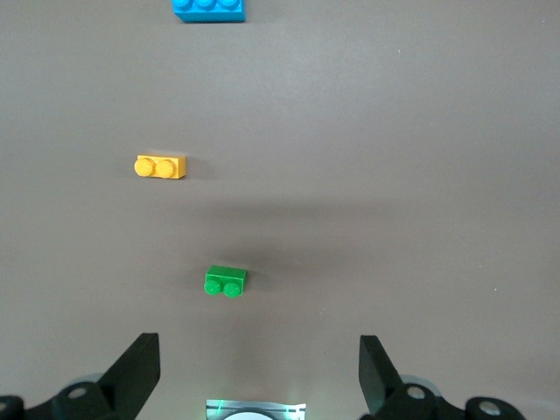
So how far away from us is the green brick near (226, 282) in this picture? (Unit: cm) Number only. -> 54.4
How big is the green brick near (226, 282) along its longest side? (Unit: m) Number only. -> 0.066
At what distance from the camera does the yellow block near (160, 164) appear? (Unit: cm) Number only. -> 50.2
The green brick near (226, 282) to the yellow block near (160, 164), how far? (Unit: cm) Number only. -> 20.8
